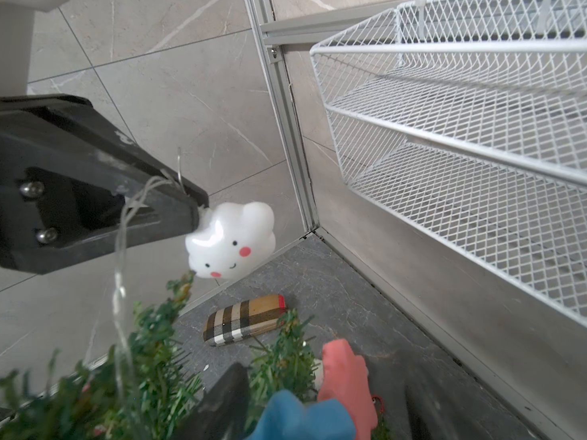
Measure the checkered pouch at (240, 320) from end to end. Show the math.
Real span ≈ 15.2 cm
Opposite edges: (202, 333), (285, 306)
Apparent span = √((285 - 202)² + (333 - 306)²) = 87 px
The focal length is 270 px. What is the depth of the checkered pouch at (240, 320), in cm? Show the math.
Depth = focal length · real span / apparent span = 270 · 15.2 / 87 = 47.2 cm
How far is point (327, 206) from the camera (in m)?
0.650
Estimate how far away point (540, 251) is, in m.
0.177
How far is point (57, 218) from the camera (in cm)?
12.3
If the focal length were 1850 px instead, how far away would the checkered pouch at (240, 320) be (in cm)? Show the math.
Depth = focal length · real span / apparent span = 1850 · 15.2 / 87 = 323.2 cm
